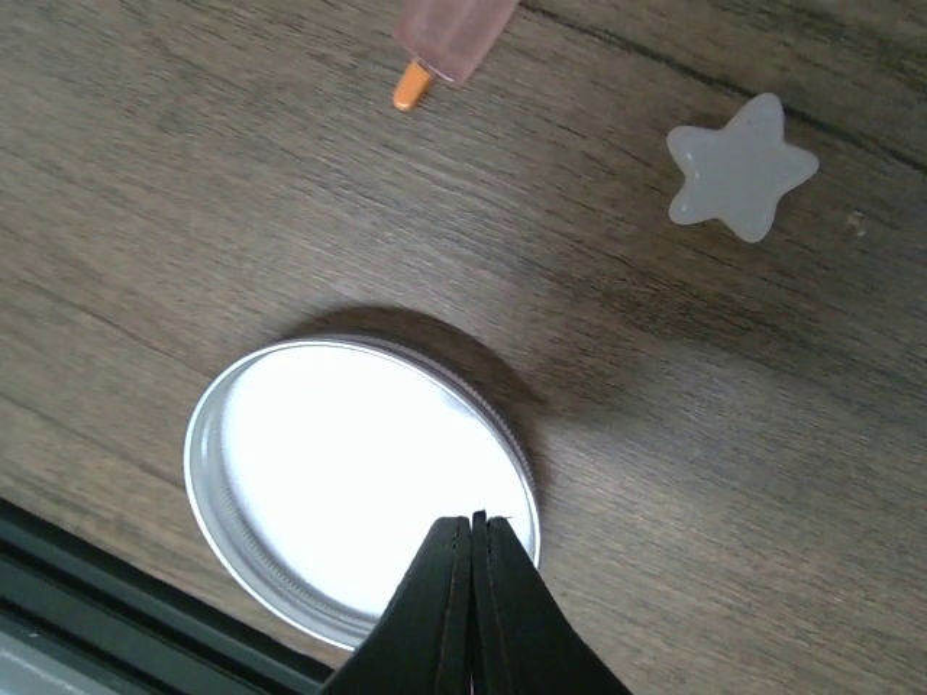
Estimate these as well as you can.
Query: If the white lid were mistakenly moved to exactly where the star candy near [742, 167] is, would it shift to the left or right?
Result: Right.
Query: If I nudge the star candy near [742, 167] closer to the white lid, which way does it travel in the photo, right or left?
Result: Left.
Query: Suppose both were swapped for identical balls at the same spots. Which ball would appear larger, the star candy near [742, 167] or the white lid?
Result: The star candy.
